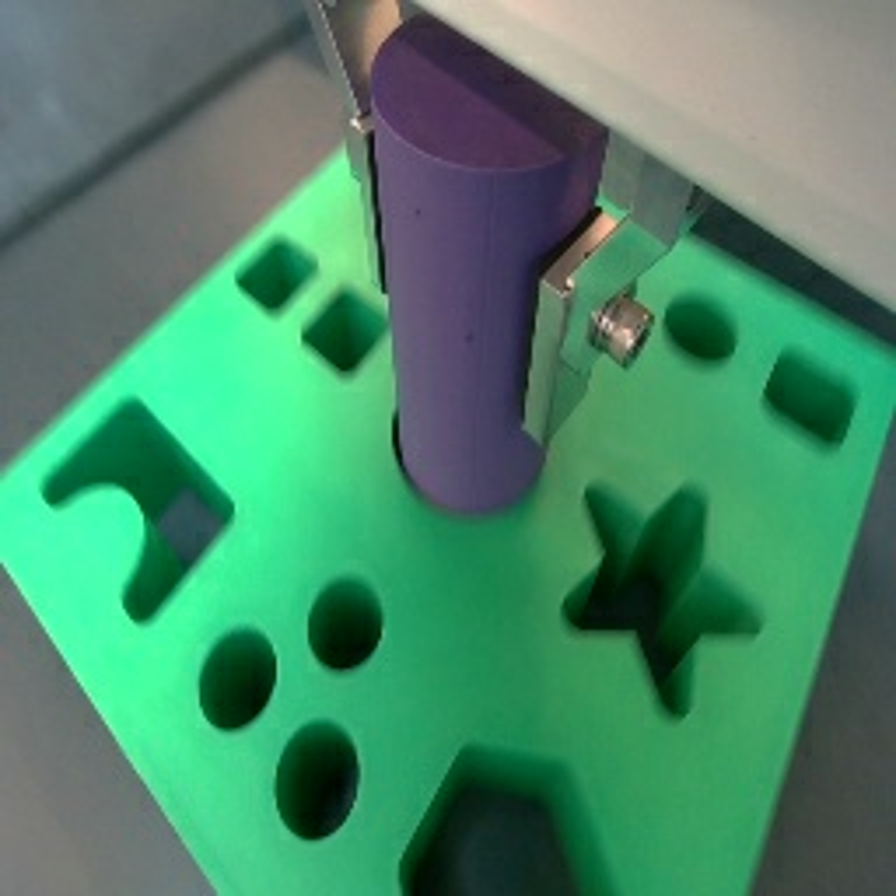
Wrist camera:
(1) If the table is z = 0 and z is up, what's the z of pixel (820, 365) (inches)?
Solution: 1.9 in
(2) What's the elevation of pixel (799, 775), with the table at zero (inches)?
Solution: 0.0 in
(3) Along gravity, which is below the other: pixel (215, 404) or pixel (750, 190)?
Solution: Pixel (215, 404)
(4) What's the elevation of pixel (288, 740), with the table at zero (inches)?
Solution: 1.9 in
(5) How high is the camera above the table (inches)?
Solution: 7.9 in
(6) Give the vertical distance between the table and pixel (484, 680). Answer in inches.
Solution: 1.9 in
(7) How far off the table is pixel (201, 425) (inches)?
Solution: 1.9 in
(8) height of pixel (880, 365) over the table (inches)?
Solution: 1.9 in
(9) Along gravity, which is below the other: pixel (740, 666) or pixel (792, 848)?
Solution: Pixel (792, 848)
